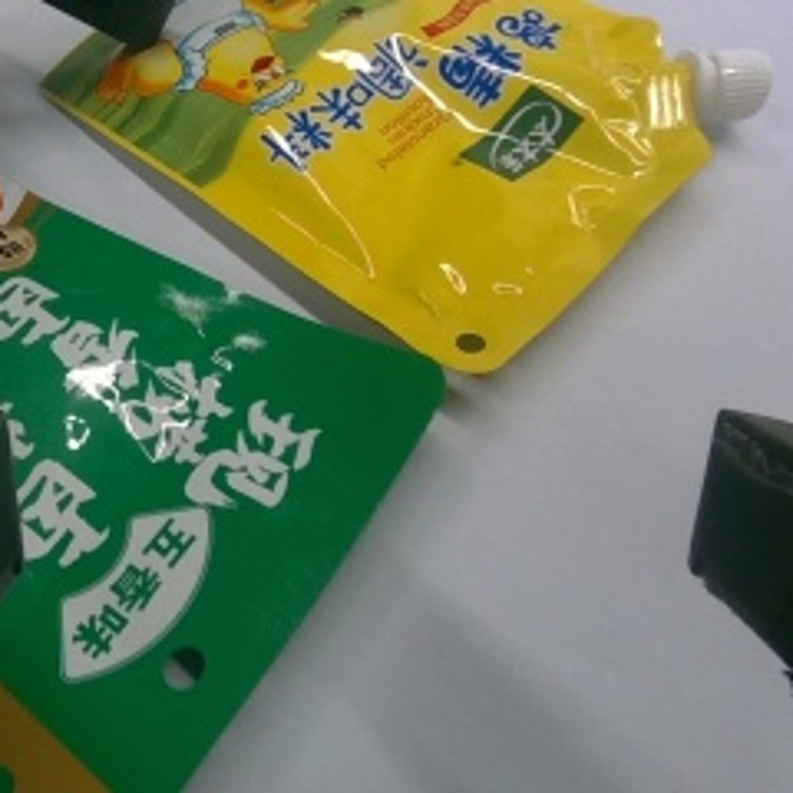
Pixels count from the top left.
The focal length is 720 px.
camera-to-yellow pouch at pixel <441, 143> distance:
20.8 centimetres
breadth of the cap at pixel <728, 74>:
2.1 centimetres
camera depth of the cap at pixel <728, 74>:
20.5 centimetres
